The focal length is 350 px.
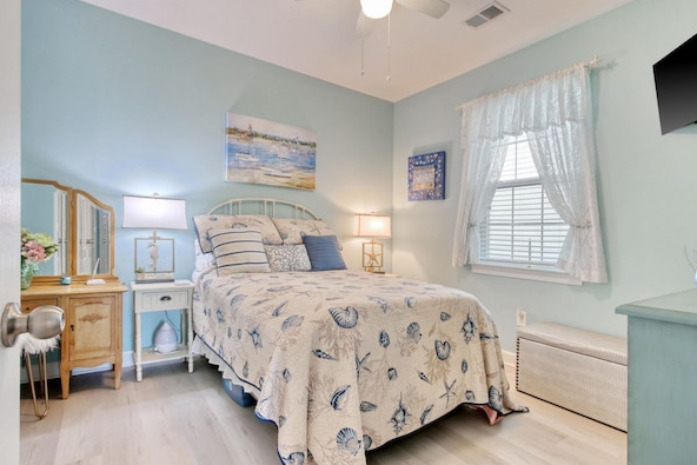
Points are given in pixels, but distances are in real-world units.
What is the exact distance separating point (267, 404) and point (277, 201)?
7.90 ft

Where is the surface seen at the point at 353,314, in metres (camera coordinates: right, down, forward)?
(0.02, 0.39, 1.65)

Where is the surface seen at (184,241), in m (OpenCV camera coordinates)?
(-1.45, 0.08, 3.11)

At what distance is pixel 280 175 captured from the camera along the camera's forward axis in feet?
11.9

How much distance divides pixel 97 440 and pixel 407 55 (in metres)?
3.67

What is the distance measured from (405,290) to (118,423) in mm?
1820

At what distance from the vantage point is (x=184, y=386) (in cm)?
250

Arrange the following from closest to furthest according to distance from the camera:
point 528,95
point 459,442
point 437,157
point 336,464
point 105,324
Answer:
1. point 336,464
2. point 459,442
3. point 105,324
4. point 528,95
5. point 437,157

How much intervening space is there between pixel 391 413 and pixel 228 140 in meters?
2.72

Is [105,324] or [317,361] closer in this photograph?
[317,361]

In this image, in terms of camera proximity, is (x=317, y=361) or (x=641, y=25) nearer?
(x=317, y=361)

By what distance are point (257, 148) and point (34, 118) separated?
166 centimetres

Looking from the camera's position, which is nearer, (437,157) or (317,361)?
(317,361)

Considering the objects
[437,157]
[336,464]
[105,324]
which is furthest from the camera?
[437,157]

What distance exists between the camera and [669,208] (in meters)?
2.34

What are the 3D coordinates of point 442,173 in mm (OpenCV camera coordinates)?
(1005, -632, 3822)

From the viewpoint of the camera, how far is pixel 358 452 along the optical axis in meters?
1.45

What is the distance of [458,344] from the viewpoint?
6.59 feet

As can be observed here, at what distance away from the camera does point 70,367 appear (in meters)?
2.27

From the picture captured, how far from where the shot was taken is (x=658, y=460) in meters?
0.92

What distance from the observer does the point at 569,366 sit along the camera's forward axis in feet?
7.68

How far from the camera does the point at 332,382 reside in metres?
1.49

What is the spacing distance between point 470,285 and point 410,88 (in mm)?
2324
